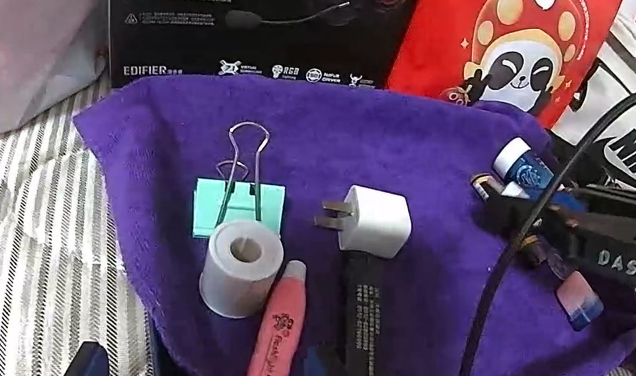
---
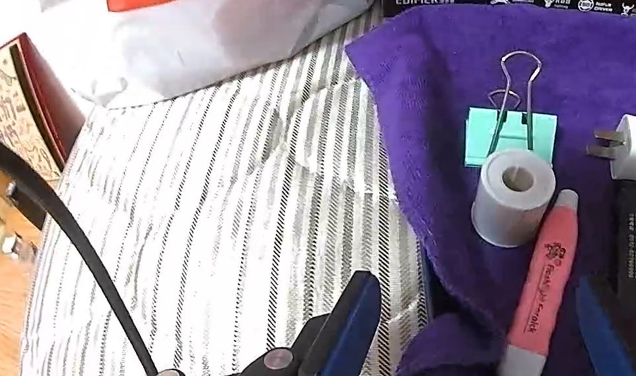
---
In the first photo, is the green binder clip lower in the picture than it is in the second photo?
yes

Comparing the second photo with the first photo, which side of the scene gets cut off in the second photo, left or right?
right

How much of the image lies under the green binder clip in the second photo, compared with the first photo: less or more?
more

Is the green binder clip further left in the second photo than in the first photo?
no

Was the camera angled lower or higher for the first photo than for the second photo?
higher

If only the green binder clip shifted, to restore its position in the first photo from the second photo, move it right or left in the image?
left

